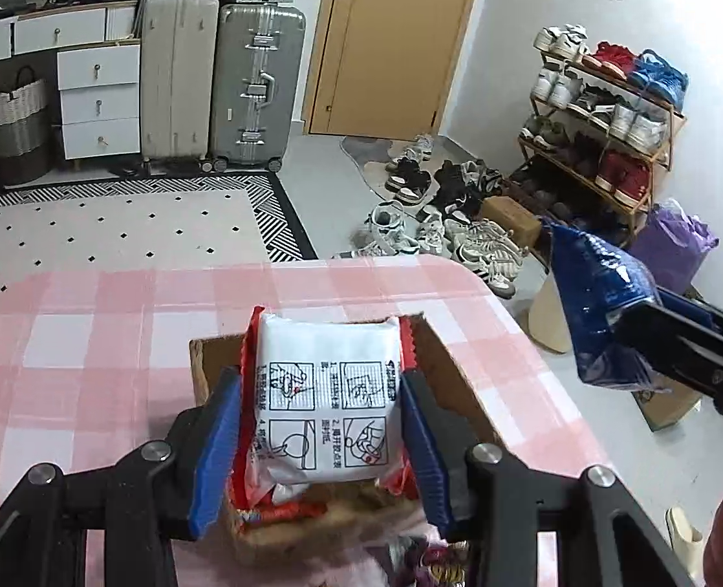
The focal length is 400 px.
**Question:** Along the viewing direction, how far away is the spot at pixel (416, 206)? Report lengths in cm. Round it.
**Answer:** 222cm.

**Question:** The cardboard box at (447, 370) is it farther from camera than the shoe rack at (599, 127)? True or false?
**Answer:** False.

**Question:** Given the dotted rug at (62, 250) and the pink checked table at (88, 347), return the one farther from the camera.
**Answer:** The dotted rug.

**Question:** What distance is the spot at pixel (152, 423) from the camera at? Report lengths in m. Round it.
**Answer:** 0.35m.

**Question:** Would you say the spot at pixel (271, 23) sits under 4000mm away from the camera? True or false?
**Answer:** True.

